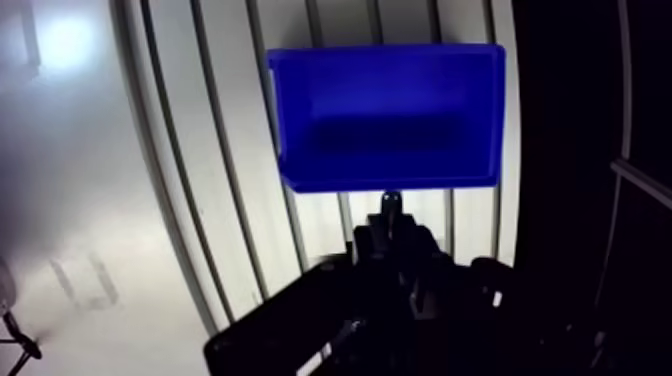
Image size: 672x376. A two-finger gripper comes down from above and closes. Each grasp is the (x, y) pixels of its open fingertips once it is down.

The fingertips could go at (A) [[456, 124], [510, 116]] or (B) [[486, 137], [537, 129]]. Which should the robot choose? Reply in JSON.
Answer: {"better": "A", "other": "finger_hits_object"}

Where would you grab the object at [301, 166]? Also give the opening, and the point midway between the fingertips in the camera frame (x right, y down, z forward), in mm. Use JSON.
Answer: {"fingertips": [[391, 141], [392, 194]], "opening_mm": 44, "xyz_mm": [55, -18, 299]}

